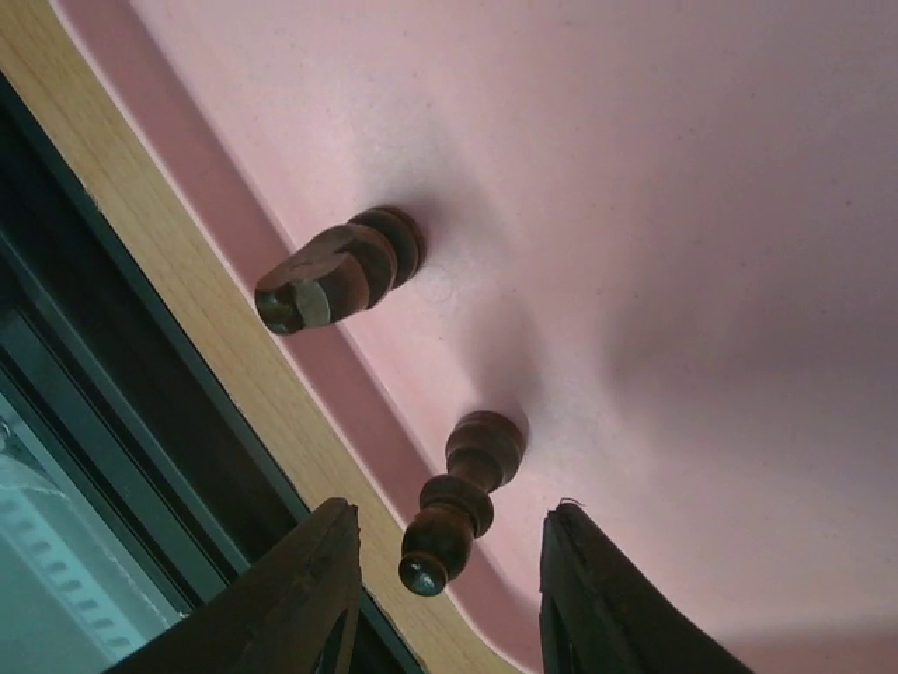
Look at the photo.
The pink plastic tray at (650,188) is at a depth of 0.093 metres.
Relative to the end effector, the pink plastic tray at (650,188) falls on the right.
